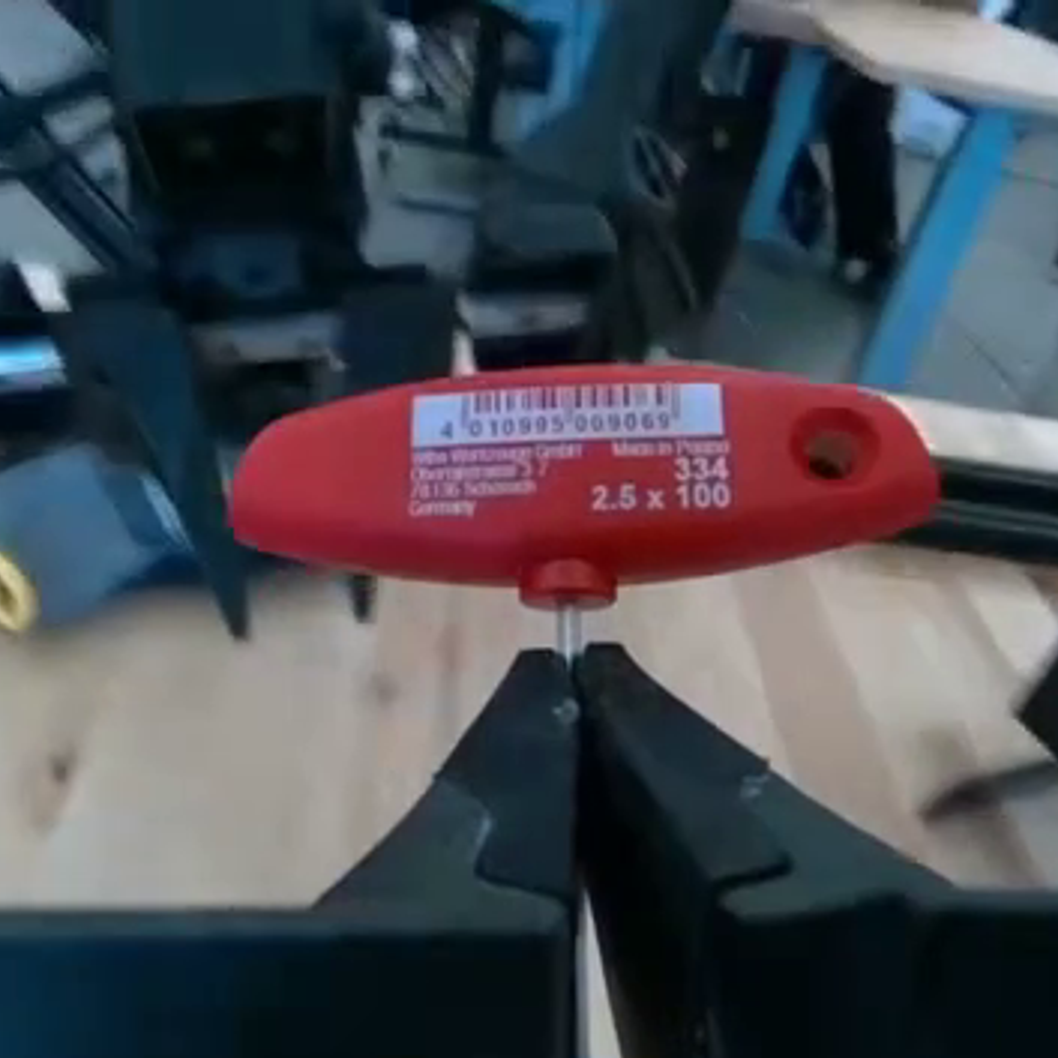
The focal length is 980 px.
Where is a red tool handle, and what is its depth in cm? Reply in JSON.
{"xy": [564, 481], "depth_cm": 10.2}
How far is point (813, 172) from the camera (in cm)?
303.5
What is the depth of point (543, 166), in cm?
41.9
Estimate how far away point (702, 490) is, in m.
0.101
